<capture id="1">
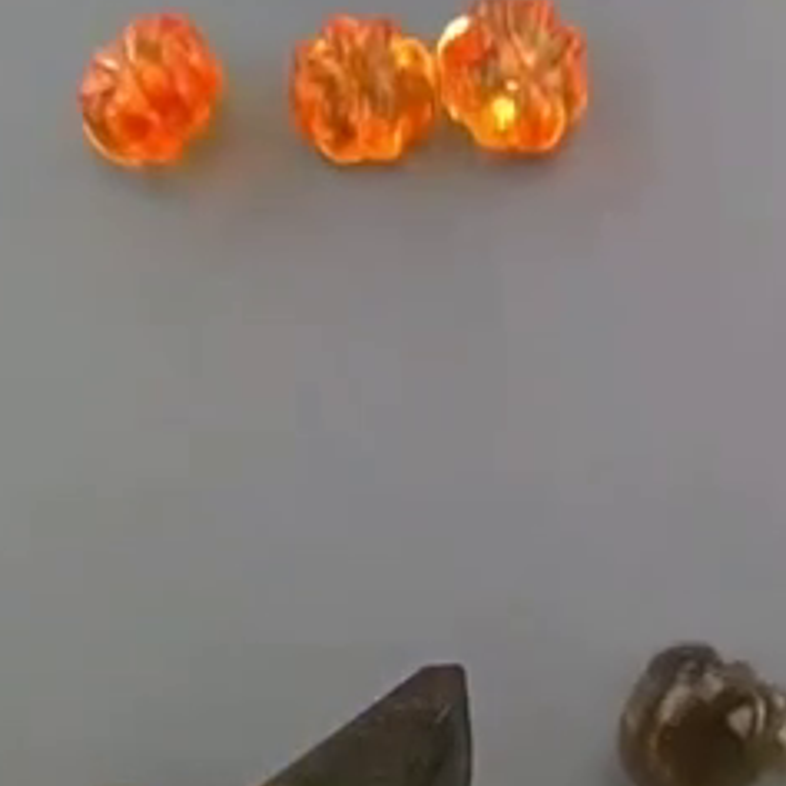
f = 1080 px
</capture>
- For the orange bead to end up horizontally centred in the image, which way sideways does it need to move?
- right
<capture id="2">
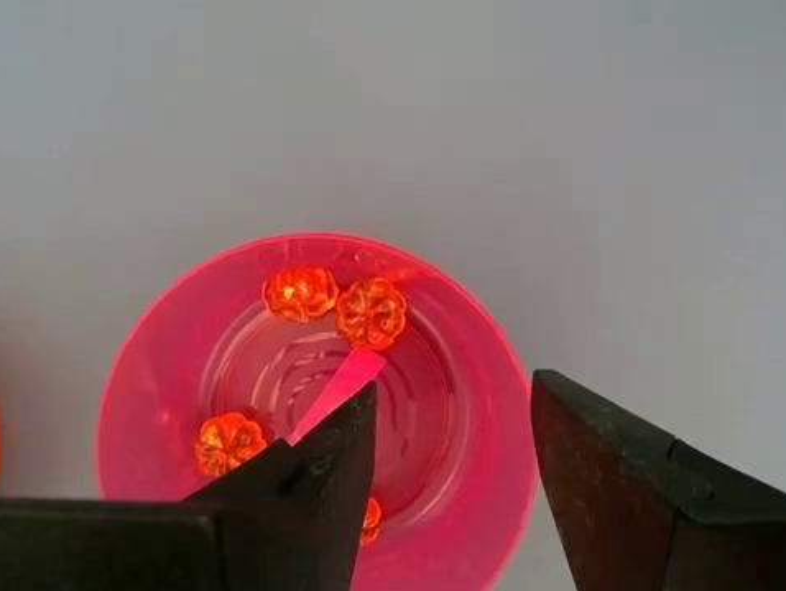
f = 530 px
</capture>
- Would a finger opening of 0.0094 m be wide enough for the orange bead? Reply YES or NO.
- NO
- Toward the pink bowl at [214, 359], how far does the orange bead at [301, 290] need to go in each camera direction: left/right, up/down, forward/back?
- left by 0.032 m, down by 0.023 m, forward by 0.015 m
